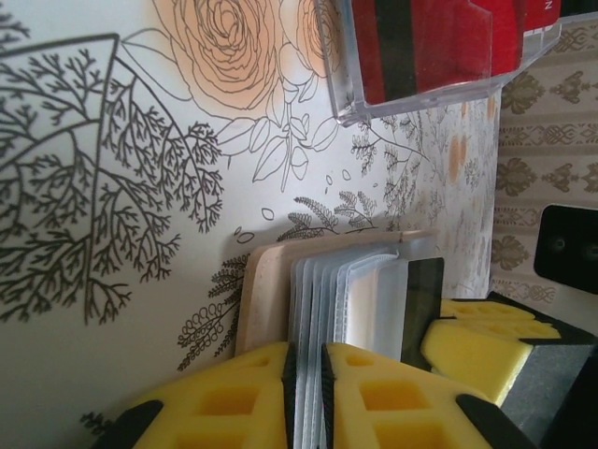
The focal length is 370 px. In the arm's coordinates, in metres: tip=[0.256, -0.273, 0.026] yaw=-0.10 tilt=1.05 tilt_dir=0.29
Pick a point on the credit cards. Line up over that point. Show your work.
Credit cards: pixel (449, 37)
Going straight down, the gripper lands at: (300, 355)
Error right in the picture ≈ 0.047 m
Error up in the picture ≈ 0.088 m
Picture right, in the arm's axes = (cos(yaw), sin(yaw)) = (cos(-0.10), sin(-0.10)) = (0.995, -0.100)
Picture up, in the arm's axes = (-sin(yaw), cos(yaw)) = (0.100, 0.995)
Move = error right × picture right + error up × picture up = 0.047 × (0.995, -0.100) + 0.088 × (0.100, 0.995) = (0.056, 0.083) m
Target = tip + move = (0.256, -0.273) + (0.056, 0.083) = (0.312, -0.190) m
Length of the move = √(0.056² + 0.083²) = 0.100 m
Lined up to begin with (within 0.02 m)? 0.100 ≥ 0.02, so no
